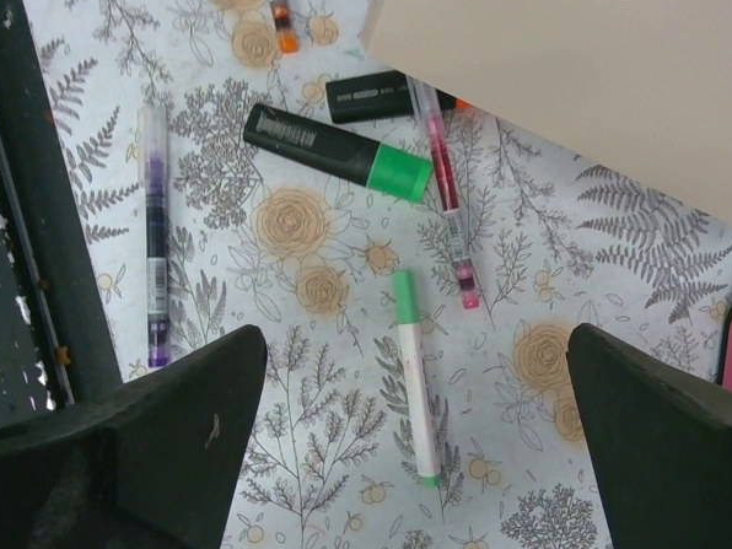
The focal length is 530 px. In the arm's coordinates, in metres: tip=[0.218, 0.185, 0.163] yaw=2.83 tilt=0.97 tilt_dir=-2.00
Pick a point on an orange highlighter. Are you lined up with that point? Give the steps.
Orange highlighter: pixel (289, 41)
Where the gripper would land if lowered vertically: (375, 327)
Gap right in the image: about -0.050 m
Gap up in the image: about 0.164 m
Image right, in the arm's axes = (cos(yaw), sin(yaw)) = (cos(2.83), sin(2.83)) = (-0.952, 0.307)
Image up, in the arm's axes = (-sin(yaw), cos(yaw)) = (-0.307, -0.952)
Move = gap right * image right + gap up * image up = -0.050 * (-0.952, 0.307) + 0.164 * (-0.307, -0.952) = (-0.003, -0.171) m
Target = tip + move = (0.218, 0.185) + (-0.003, -0.171) = (0.215, 0.014) m
Distance to move = sqrt((-0.003)^2 + (-0.171)^2) = 0.171 m
Lined up (within 0.02 m)? 0.171 >= 0.02, so no
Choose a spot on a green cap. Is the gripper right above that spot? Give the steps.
Green cap: pixel (401, 172)
Where the gripper would land if lowered vertically: (375, 327)
Gap right in the image: about 0.013 m
Gap up in the image: about 0.086 m
Image right, in the arm's axes = (cos(yaw), sin(yaw)) = (cos(2.83), sin(2.83)) = (-0.952, 0.307)
Image up, in the arm's axes = (-sin(yaw), cos(yaw)) = (-0.307, -0.952)
Move = gap right * image right + gap up * image up = 0.013 * (-0.952, 0.307) + 0.086 * (-0.307, -0.952) = (-0.039, -0.078) m
Target = tip + move = (0.218, 0.185) + (-0.039, -0.078) = (0.179, 0.107) m
Distance to move = sqrt((-0.039)^2 + (-0.078)^2) = 0.087 m
Lined up (within 0.02 m)? 0.087 >= 0.02, so no
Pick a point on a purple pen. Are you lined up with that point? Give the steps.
Purple pen: pixel (151, 114)
Where the gripper would land if lowered vertically: (375, 327)
Gap right in the image: about -0.121 m
Gap up in the image: about 0.115 m
Image right, in the arm's axes = (cos(yaw), sin(yaw)) = (cos(2.83), sin(2.83)) = (-0.952, 0.307)
Image up, in the arm's axes = (-sin(yaw), cos(yaw)) = (-0.307, -0.952)
Move = gap right * image right + gap up * image up = -0.121 * (-0.952, 0.307) + 0.115 * (-0.307, -0.952) = (0.080, -0.147) m
Target = tip + move = (0.218, 0.185) + (0.080, -0.147) = (0.298, 0.038) m
Distance to move = sqrt(0.080^2 + (-0.147)^2) = 0.167 m
Lined up (within 0.02 m)? 0.167 >= 0.02, so no
